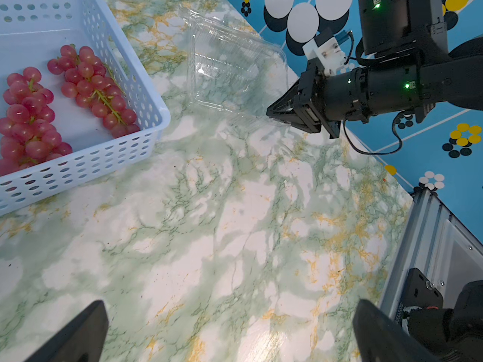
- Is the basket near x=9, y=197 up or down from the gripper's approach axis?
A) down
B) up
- A)
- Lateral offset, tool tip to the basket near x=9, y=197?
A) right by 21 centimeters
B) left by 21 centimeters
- B)
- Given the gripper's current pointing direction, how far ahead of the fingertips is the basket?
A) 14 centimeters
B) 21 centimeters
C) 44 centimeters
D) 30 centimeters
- A)
